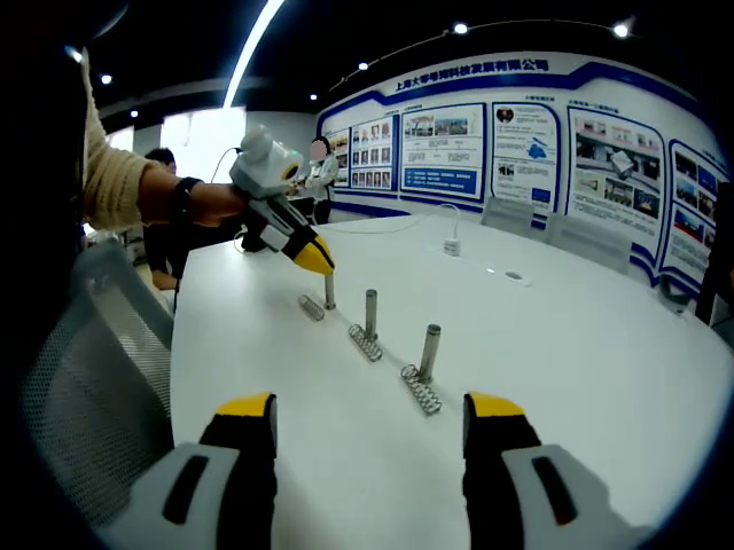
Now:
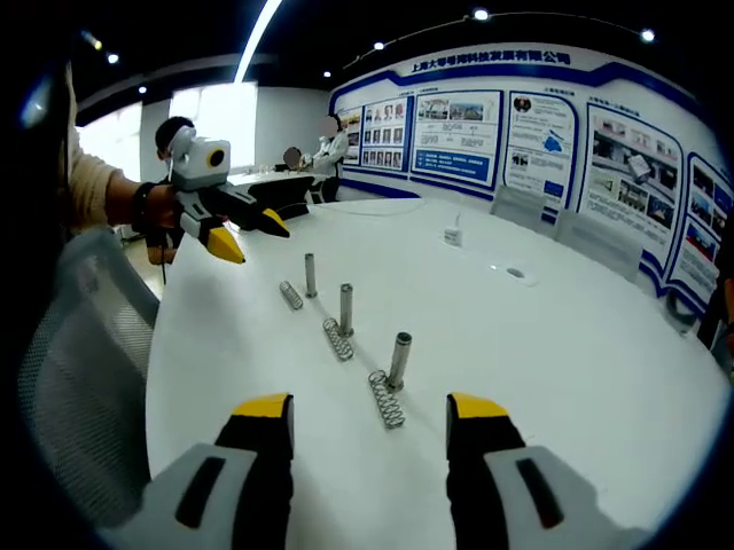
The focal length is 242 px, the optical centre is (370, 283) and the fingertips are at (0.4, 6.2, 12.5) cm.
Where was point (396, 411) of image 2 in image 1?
[433, 398]
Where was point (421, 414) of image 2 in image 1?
[452, 402]
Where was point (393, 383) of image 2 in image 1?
[424, 376]
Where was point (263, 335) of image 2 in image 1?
[288, 345]
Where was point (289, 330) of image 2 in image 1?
[314, 339]
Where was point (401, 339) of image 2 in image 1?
[432, 330]
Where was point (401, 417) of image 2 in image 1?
[438, 403]
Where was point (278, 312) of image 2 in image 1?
[300, 323]
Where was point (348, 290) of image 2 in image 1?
[373, 295]
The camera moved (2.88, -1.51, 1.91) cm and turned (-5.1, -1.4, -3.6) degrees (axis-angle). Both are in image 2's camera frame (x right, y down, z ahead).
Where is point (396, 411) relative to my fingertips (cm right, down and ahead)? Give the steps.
Same point in image 1: (433, 398)
Lens distortion: small
With the camera's turn undone = (433, 398) rotated by (5.1, 1.4, 3.6) degrees = (430, 377)
Disparity in x = 430 - 396 = 34 px
Pixels from centre = 430 - 370 = 60 px
Depth = (focal length * move right - pixels from centre * move ahead) / disparity = (242 * 2.88 - 60 * 1.91) / 34 = (696.96 - 114.6) / 34 = 582.36 / 34 = 17.1 cm
Right of the camera: about 2.0 cm
Down from the camera: about 10.2 cm
Offset = (right, down, depth) - fingertips = (2.0, 10.2, 17.1) - (0.4, 6.2, 12.5) = (1.6, 4.0, 4.6) cm
Between the fingers? no
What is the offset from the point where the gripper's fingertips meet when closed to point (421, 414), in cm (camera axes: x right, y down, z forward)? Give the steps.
Same point in image 1: (452, 402)
Lens distortion: noticeable, but triangulation still works here
With the camera's turn undone = (452, 402) rotated by (5.1, 1.4, 3.6) degrees = (449, 382)
Disparity in y = 382 - 414 = -32 px
Pixels from centre = 382 - 283 = 99 px
Depth = (focal length * move down - pixels from centre * move ahead) / disparity = (242 * (-1.51) - 99 * 1.91) / (-32) = (-365.42 - 189.09) / (-32) = -554.51 / (-32) = 17.3 cm
Right of the camera: about 4.1 cm
Down from the camera: about 10.7 cm
Offset = (right, down, depth) - fingertips = (4.1, 10.7, 17.3) - (0.4, 6.2, 12.5) = (3.7, 4.5, 4.8) cm
Between the fingers? no
